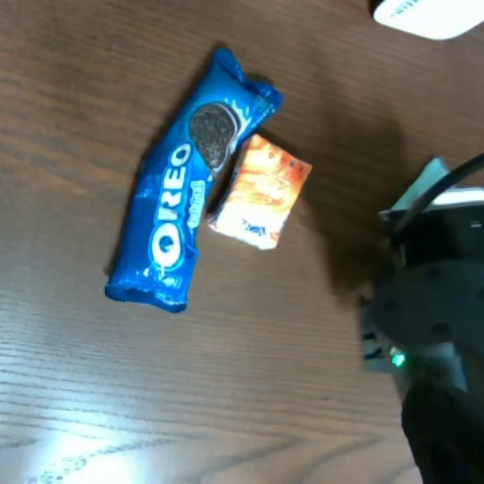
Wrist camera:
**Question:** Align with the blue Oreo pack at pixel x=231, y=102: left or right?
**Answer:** right

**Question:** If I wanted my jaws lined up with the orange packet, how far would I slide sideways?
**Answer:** 0.054 metres to the right

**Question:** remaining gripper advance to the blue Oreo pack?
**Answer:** 0.247 metres

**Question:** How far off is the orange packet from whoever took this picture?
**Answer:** 0.316 metres

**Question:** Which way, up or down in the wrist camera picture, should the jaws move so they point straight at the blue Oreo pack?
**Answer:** up

